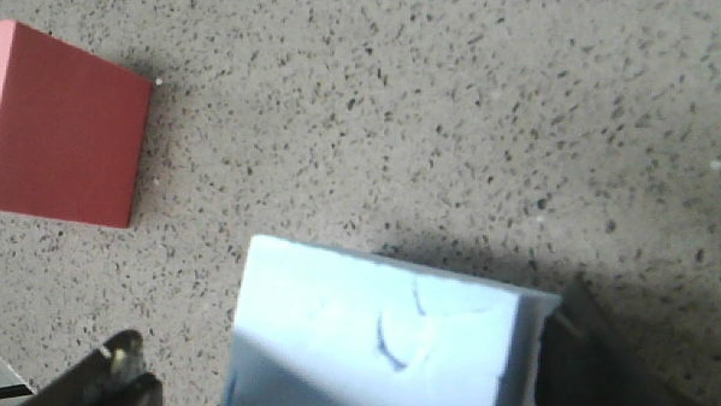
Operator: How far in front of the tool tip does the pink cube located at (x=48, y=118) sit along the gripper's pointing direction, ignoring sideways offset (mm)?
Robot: Estimated 100 millimetres.
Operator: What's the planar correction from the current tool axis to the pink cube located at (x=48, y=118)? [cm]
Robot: Go 9.9 centimetres to the left and 2.8 centimetres up.
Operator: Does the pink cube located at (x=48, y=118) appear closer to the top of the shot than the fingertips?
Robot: Yes.
